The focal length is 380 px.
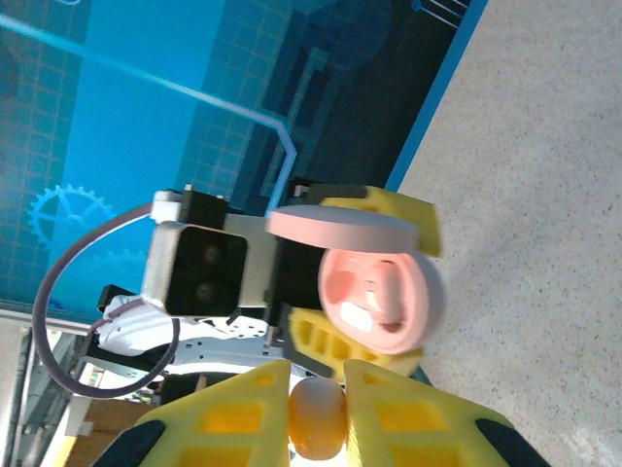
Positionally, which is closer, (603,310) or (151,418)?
(151,418)

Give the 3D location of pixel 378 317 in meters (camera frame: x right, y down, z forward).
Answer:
(0.023, 0.028, 0.135)

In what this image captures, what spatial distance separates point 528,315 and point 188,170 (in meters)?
0.612

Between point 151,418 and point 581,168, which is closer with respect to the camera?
point 151,418

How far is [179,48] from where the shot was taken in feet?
2.117

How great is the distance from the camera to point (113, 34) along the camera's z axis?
2.031 feet

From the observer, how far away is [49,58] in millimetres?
614

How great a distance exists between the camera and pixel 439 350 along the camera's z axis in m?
0.524

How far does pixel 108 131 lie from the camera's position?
676 mm

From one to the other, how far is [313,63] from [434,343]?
1.728 ft

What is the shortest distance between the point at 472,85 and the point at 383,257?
59.4cm

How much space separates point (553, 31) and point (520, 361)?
1.378ft

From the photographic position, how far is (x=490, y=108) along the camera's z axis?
0.563 metres

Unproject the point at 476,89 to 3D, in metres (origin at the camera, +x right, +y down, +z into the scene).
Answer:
(0.264, -0.236, 0.606)

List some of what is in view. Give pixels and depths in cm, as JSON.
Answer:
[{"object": "pale earbud", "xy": [316, 420], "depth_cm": 7.9}, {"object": "open case", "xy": [381, 292], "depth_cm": 13.0}]

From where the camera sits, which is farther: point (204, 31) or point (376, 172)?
point (376, 172)

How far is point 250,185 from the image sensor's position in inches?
30.26

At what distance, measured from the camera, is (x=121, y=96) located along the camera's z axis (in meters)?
0.658
